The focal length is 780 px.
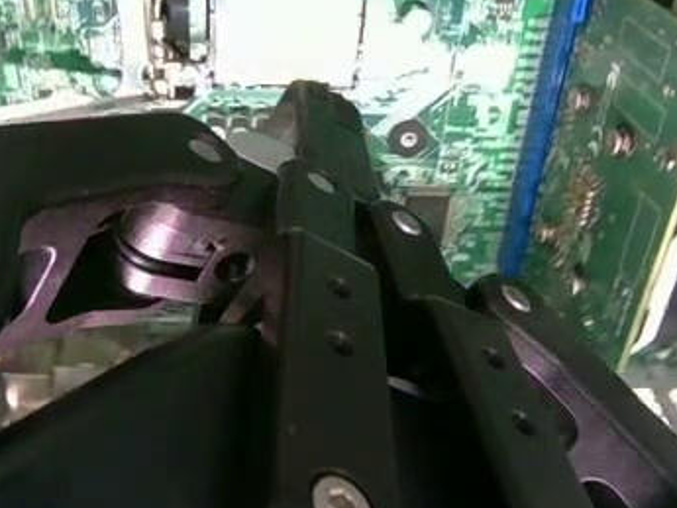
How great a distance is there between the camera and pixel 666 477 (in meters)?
0.102

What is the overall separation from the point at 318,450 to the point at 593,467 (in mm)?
56

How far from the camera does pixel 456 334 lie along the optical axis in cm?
10.0

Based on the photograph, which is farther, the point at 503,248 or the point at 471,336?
the point at 503,248

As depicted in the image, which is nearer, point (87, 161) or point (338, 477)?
point (338, 477)

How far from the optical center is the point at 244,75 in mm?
209

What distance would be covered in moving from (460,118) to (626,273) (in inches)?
2.73

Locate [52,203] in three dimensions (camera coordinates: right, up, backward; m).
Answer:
(-0.033, 0.006, -0.086)

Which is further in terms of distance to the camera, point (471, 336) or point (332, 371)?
point (471, 336)

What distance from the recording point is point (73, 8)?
0.197 meters

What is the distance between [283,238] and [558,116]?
5.45 inches

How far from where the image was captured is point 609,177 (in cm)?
18.9

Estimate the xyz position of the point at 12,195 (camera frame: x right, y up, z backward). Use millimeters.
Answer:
(-36, 6, -82)

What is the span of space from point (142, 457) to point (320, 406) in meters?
0.017

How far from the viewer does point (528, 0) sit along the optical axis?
0.685 ft

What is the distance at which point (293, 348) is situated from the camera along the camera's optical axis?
0.261 ft

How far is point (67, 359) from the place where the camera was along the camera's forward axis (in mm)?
239
